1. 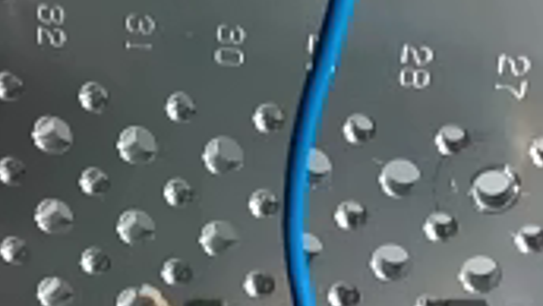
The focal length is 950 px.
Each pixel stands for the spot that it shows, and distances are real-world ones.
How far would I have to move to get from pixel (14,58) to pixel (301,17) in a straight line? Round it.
Approximately 7 cm

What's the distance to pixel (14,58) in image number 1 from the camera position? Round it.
Approximately 22 cm

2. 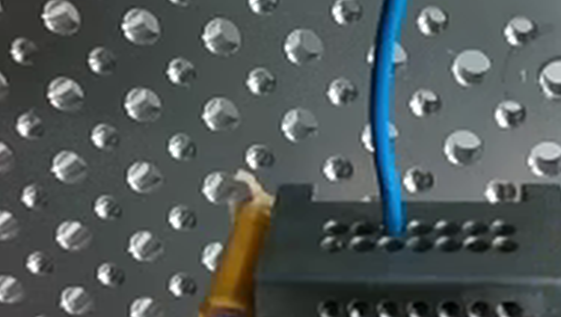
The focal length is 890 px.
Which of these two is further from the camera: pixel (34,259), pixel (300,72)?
Pixel (34,259)

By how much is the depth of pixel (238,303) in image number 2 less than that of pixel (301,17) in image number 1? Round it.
9 cm

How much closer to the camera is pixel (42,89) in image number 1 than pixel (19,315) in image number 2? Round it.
5 cm

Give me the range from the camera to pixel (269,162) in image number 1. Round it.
Approximately 21 cm

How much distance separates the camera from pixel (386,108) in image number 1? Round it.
Approximately 20 cm

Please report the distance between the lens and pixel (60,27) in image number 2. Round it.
Approximately 23 cm

